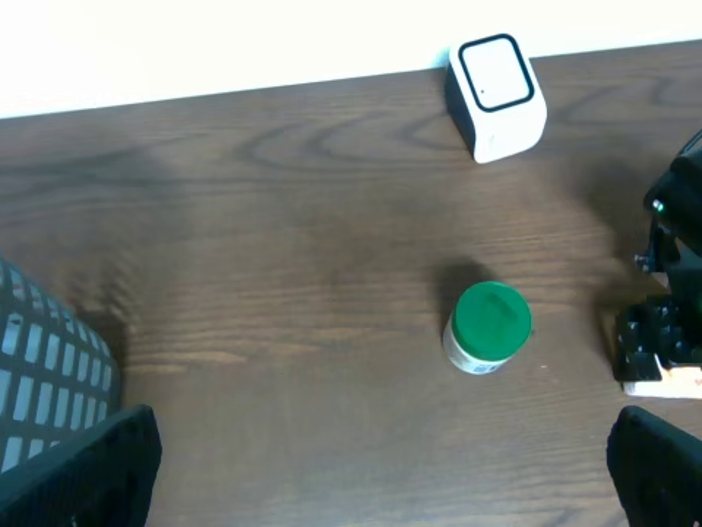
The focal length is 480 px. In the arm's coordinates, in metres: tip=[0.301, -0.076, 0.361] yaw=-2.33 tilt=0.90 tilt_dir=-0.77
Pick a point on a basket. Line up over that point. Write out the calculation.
Basket: pixel (15, 382)
Going straight down, the gripper lands at: (368, 476)
Gap right in the image ≈ -0.218 m
Gap up in the image ≈ 0.045 m
Image right, in the arm's axes = (cos(yaw), sin(yaw)) = (cos(-2.33), sin(-2.33)) = (-0.688, -0.725)
Image up, in the arm's axes = (-sin(yaw), cos(yaw)) = (0.725, -0.688)
Move = gap right * image right + gap up * image up = -0.218 * (-0.688, -0.725) + 0.045 * (0.725, -0.688) = (0.183, 0.127) m
Target = tip + move = (0.301, -0.076) + (0.183, 0.127) = (0.484, 0.051) m
Distance to move = sqrt(0.183^2 + 0.127^2) = 0.223 m
Lined up before moving (within 0.02 m)? 0.223 >= 0.02, so no
